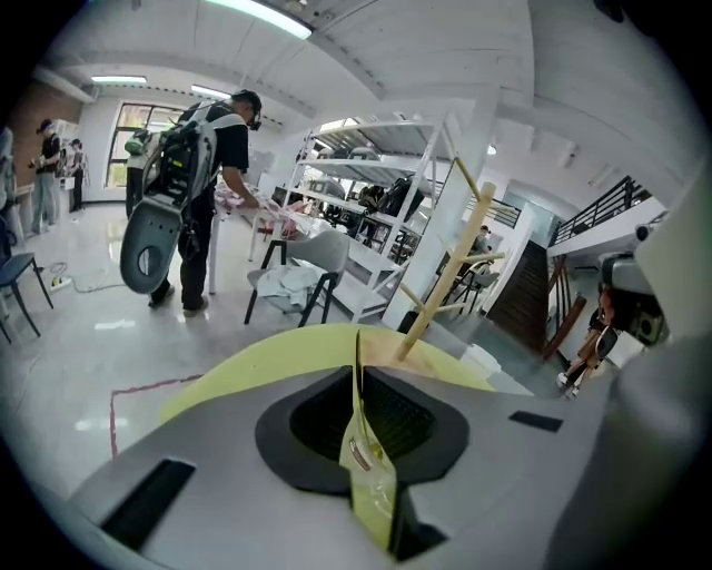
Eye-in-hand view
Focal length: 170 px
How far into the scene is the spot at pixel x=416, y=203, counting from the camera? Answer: Looks like 123 cm.
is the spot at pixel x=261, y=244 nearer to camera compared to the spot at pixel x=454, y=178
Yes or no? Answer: no
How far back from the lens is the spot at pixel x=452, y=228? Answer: 143 cm from the camera.
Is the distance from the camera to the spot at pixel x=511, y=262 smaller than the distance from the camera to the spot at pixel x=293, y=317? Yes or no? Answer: no
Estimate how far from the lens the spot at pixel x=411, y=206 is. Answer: Its depth is about 123 cm.
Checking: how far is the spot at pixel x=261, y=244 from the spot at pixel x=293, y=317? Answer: Somewhere around 183 cm.
